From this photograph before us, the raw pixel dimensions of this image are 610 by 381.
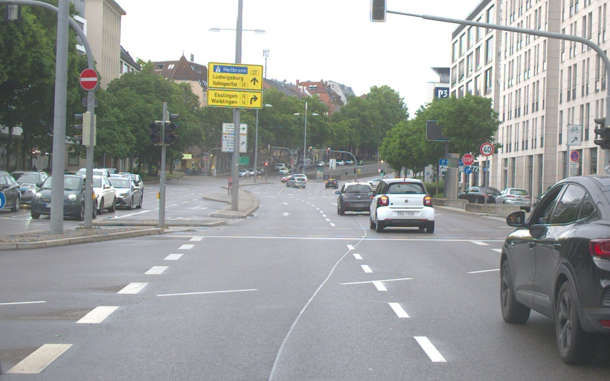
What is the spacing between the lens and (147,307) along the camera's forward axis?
1362 centimetres

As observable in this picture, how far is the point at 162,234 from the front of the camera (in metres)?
28.3

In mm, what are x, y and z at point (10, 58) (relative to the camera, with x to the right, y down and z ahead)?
(-16036, -7167, 63435)

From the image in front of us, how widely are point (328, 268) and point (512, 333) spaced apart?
7.67 metres

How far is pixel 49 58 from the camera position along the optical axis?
202 ft

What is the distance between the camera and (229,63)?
5307cm

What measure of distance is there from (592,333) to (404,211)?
2311 centimetres

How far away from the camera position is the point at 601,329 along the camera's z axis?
28.7 feet

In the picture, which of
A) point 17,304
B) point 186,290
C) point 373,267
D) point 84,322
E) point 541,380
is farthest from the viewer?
point 373,267

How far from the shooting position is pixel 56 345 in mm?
10584

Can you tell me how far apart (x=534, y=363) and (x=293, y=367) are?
2.07m

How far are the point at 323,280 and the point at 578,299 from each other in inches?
316

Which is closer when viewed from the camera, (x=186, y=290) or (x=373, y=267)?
(x=186, y=290)

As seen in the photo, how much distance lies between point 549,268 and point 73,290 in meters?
7.20

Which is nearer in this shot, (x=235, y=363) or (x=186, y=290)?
(x=235, y=363)

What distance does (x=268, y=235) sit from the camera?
28632 mm

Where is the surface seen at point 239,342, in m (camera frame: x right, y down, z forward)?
(-0.62, 1.42, 10.97)

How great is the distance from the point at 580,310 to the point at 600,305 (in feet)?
2.69

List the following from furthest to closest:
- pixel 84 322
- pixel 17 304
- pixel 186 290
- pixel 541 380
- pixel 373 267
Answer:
pixel 373 267
pixel 186 290
pixel 17 304
pixel 84 322
pixel 541 380

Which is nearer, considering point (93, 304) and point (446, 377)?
point (446, 377)

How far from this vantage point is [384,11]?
3181 cm

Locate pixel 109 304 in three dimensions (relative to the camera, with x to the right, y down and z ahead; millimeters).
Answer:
(-2314, 1342, 13806)

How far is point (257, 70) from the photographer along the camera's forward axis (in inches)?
2105
